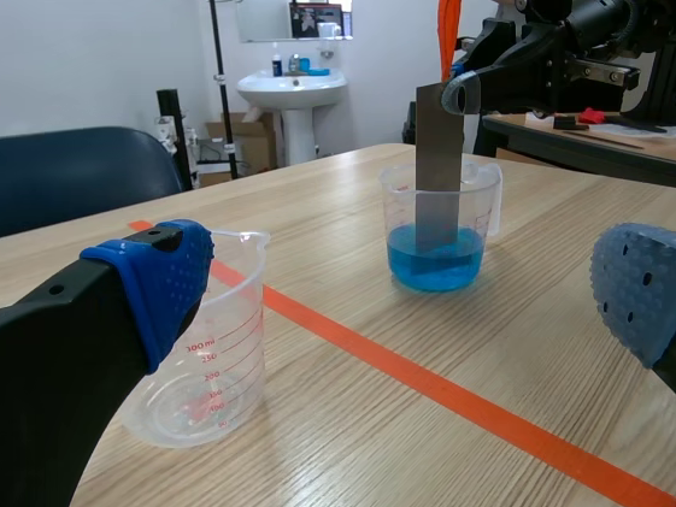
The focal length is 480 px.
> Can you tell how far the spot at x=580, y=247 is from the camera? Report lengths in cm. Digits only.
44.5
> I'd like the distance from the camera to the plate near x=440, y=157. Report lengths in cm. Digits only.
35.9
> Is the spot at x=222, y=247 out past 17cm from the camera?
Yes.
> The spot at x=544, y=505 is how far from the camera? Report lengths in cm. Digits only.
19.7
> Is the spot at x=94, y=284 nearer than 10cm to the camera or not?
Yes.
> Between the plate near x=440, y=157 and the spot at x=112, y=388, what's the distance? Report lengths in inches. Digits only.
12.4
